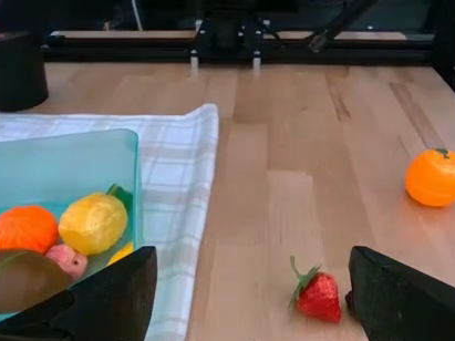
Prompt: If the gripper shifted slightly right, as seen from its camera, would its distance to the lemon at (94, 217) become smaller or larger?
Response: larger

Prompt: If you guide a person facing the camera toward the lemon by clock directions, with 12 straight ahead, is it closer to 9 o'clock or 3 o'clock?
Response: 3 o'clock

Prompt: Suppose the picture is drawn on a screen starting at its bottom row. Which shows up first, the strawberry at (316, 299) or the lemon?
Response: the strawberry

